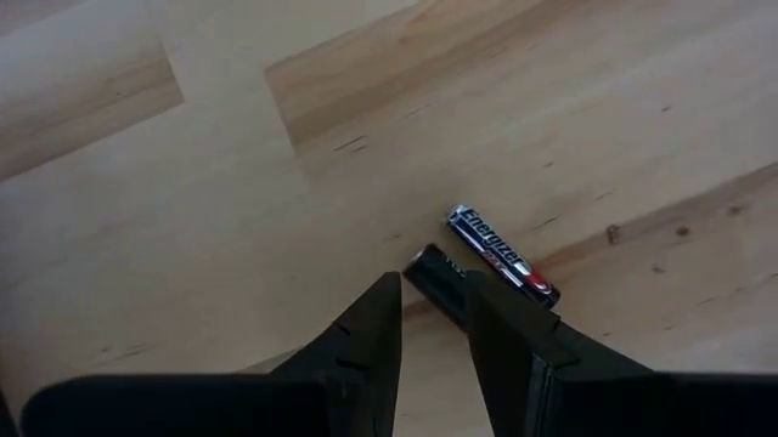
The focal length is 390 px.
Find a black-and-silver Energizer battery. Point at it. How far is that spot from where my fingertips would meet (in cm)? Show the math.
Where the fingertips would meet: pixel (428, 290), depth: about 11.0 cm
Black-and-silver Energizer battery: pixel (466, 222), depth: about 12.4 cm
Forward = object depth - fingertip depth = 12.4 - 11.0 = 1.4 cm
Right of the fingertips: about 1.3 cm
Down from the fingertips: about -1.9 cm
Straight-line distance = sqrt(forward^2 + right^2 + down^2) = sqrt(1.4^2 + 1.3^2 + (-1.9)^2) = 2.7 cm
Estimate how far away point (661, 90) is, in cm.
12.8
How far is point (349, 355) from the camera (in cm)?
6.2
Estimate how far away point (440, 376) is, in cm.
13.4
